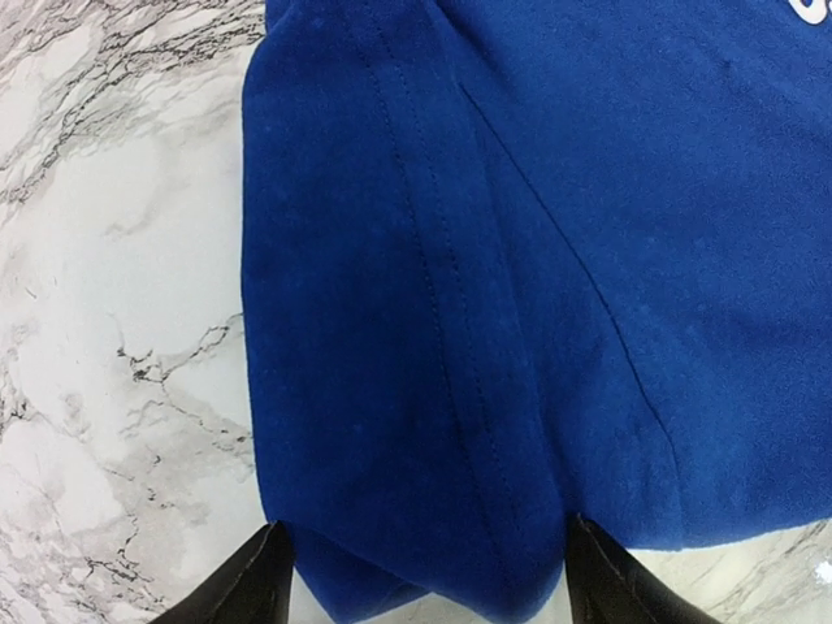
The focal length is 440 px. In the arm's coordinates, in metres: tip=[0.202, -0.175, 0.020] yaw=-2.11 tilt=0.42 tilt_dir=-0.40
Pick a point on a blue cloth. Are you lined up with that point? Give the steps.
Blue cloth: pixel (538, 220)
Spot straight below the gripper: (430, 532)
Offset right in the image ≈ 0.027 m
Offset up in the image ≈ 0.076 m
Image right, in the arm's axes = (cos(yaw), sin(yaw)) = (cos(-2.11), sin(-2.11)) = (-0.513, -0.858)
Image up, in the arm's axes = (-sin(yaw), cos(yaw)) = (0.858, -0.513)
Move = offset right * image right + offset up * image up = 0.027 * (-0.513, -0.858) + 0.076 * (0.858, -0.513) = (0.051, -0.062) m
Goal = tip + move = (0.202, -0.175) + (0.051, -0.062) = (0.253, -0.237) m
Length of the move = sqrt(0.051^2 + (-0.062)^2) = 0.080 m
Lined up (within 0.02 m)? 0.080 >= 0.02, so no
